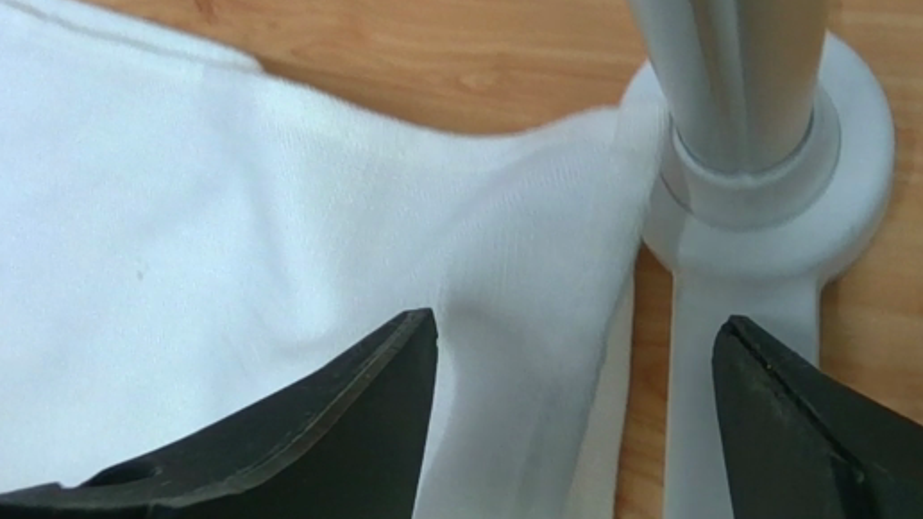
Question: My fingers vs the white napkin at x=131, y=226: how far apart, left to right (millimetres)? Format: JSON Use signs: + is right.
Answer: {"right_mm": -130}

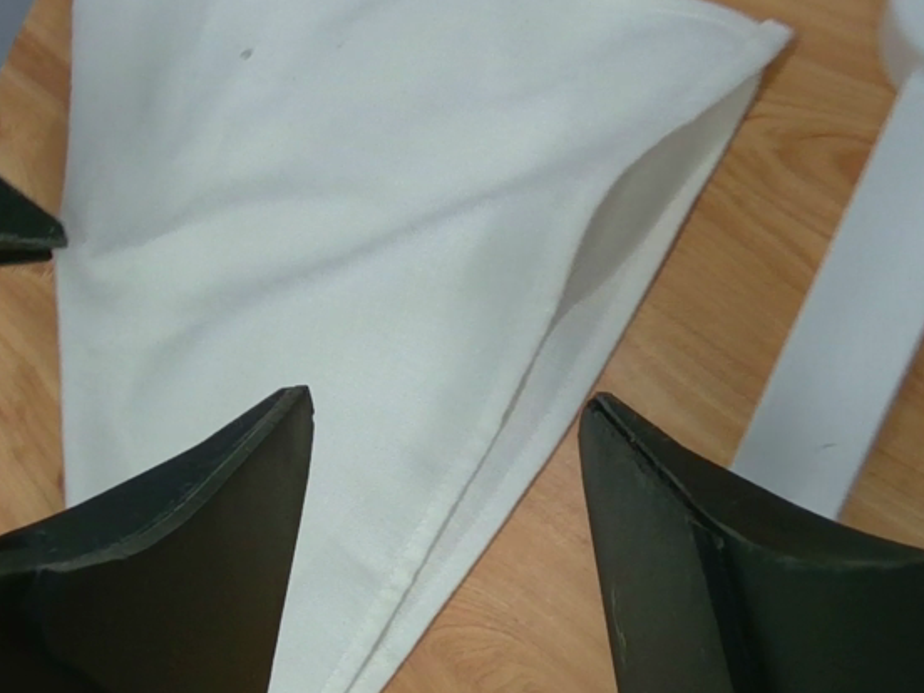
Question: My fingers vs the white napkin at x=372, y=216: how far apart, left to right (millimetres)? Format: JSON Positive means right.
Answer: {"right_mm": -29}

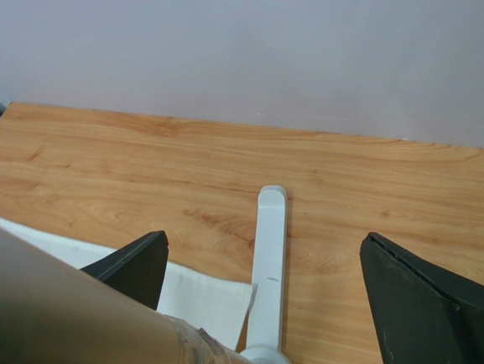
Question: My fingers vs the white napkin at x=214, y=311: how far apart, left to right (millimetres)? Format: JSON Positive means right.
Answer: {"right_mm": -50}

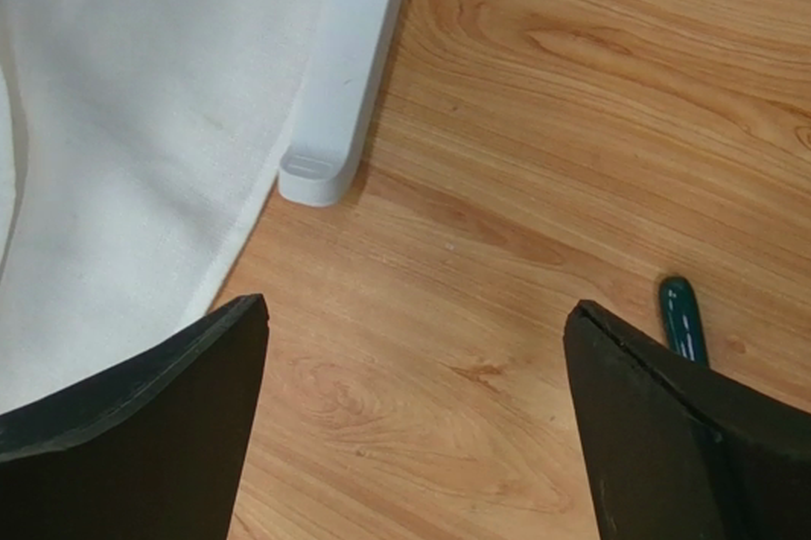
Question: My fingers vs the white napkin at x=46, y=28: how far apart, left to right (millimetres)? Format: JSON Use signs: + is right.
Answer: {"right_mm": -194}

